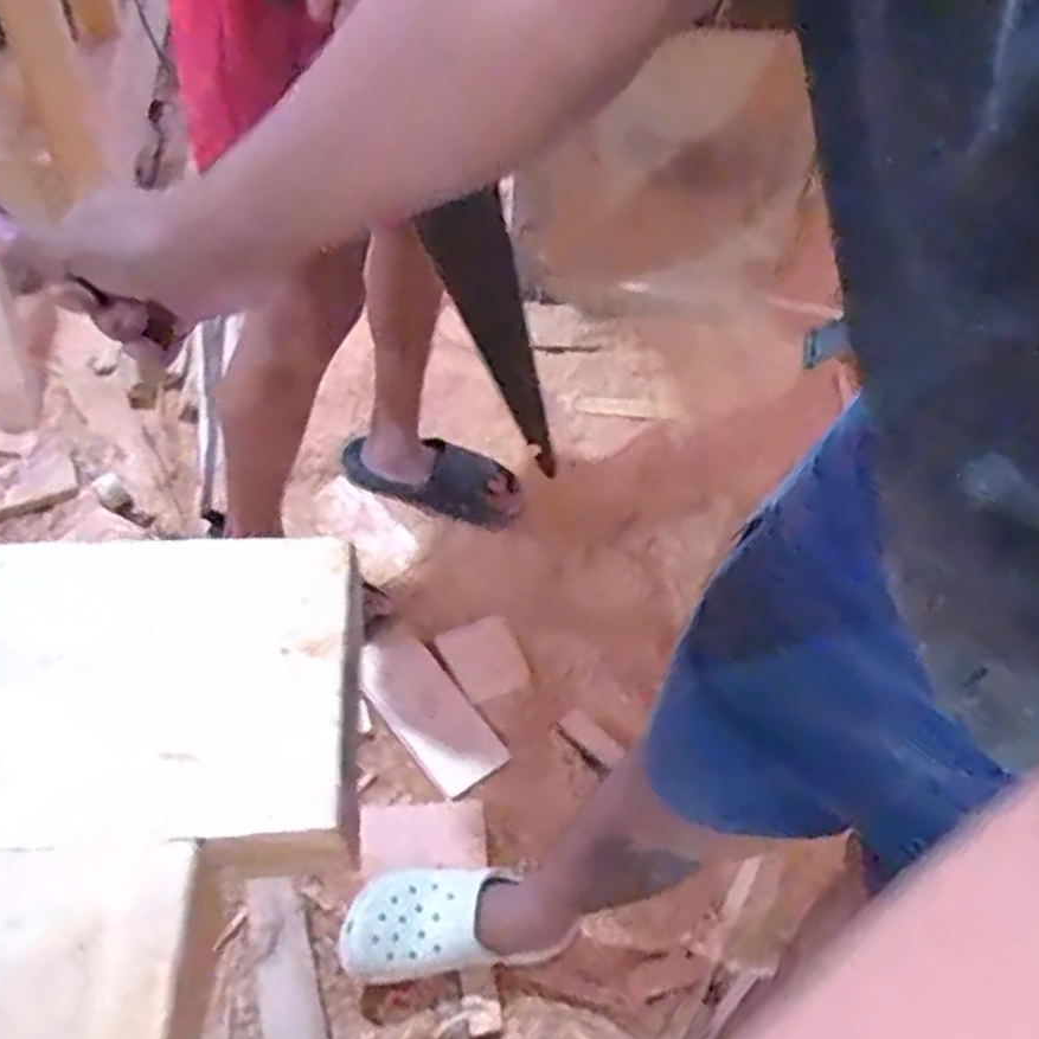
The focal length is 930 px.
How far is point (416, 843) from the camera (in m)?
1.10
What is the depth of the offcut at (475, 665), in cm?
130.1
